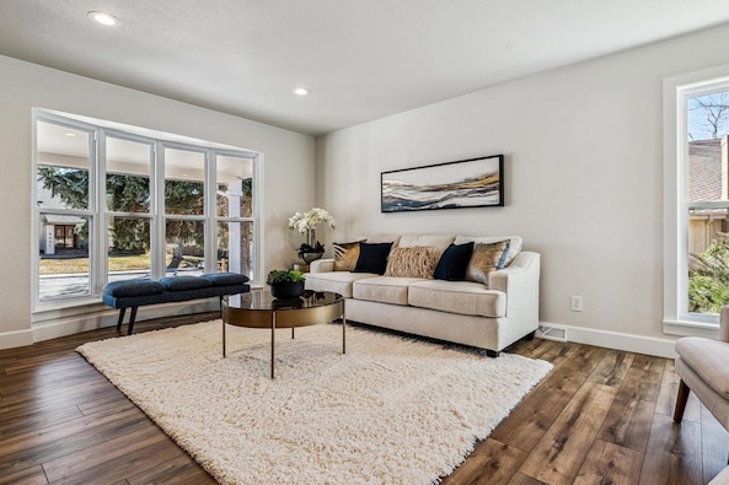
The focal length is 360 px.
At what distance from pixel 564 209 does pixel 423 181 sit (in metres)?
1.55

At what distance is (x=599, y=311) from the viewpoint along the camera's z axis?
10.2ft

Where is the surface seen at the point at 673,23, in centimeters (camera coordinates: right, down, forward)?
(219, -155, 260)

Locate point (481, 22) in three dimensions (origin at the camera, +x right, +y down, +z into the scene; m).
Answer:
(0.83, -1.56, 2.61)

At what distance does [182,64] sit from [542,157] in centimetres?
338

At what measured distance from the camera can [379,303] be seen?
3424mm

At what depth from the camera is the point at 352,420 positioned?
1811 millimetres

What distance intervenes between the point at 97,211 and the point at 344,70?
9.71ft

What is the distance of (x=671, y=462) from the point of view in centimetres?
149

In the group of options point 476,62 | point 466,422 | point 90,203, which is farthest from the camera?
point 90,203

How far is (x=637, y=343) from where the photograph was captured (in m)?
2.91

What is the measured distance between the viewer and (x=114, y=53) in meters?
3.07

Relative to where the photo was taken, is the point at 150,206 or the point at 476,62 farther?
the point at 150,206

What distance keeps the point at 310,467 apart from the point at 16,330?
333 centimetres

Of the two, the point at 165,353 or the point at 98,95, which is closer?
the point at 165,353

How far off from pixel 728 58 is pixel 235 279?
4.69 meters

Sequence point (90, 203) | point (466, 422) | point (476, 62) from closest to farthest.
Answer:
point (466, 422), point (476, 62), point (90, 203)

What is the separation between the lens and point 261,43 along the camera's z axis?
2915mm

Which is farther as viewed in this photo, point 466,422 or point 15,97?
point 15,97

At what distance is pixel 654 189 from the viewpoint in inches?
113

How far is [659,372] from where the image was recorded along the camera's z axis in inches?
97.7

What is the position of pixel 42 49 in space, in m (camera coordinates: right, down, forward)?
(-2.64, -1.58, 3.04)

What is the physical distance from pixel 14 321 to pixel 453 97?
4701mm
